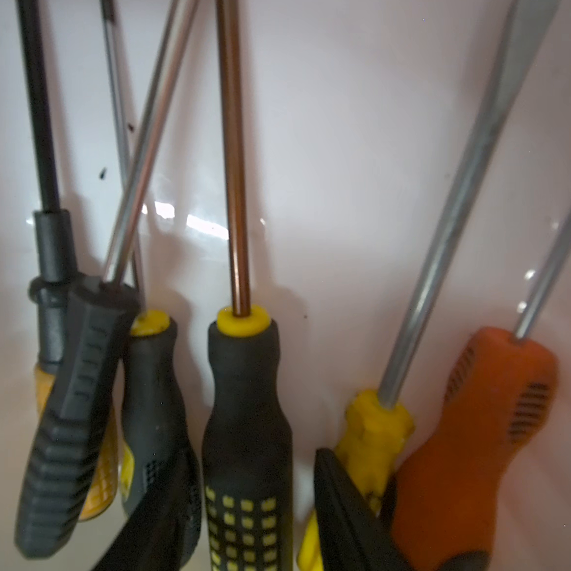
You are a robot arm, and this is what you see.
### What 3D move, in the hand's own frame, puts the fingertips on the black-and-yellow screwdriver at (151, 446), in centimetres? Positive means right and up and forward.
-2.9, 1.2, -0.3

